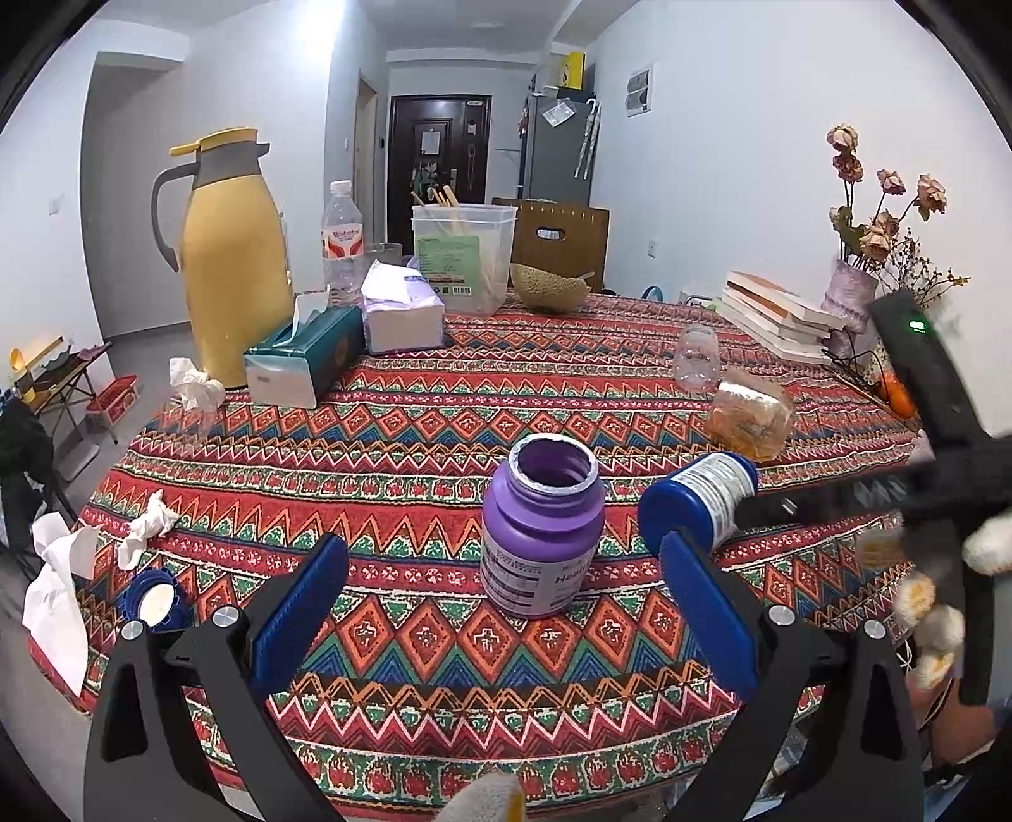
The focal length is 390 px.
- To put the blue bottle near (x=699, y=500) where the purple bottle near (x=540, y=524) is, should it go right or left in the photo?
- Left.
- Hey, can you tell me if the purple bottle near (x=540, y=524) is wider than 12cm?
- No.
